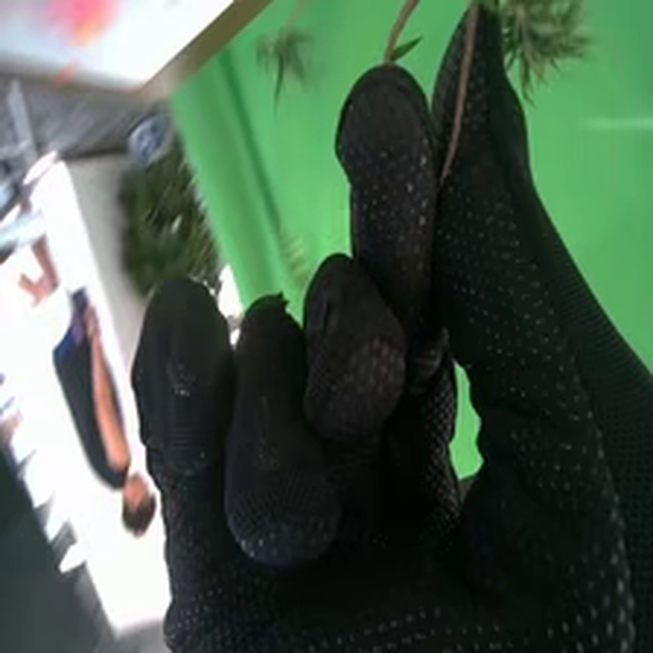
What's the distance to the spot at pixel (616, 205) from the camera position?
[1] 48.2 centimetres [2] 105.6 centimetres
[2]
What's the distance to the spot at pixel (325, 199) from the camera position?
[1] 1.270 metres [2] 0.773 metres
[1]
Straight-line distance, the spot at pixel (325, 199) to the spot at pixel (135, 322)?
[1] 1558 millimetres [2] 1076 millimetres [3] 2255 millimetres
[3]
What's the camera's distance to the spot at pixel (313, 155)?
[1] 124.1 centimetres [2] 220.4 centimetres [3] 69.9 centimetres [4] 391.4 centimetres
[1]
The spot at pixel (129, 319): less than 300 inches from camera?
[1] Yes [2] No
[1]
